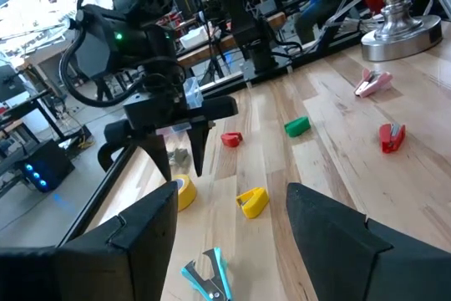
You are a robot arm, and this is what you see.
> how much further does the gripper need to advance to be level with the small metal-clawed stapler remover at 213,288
9.8 cm.
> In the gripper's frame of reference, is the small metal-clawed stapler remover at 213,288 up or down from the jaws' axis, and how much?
15.0 cm down.
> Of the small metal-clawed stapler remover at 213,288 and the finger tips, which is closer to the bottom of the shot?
The small metal-clawed stapler remover at 213,288.
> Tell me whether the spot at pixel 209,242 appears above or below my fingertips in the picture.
Below.
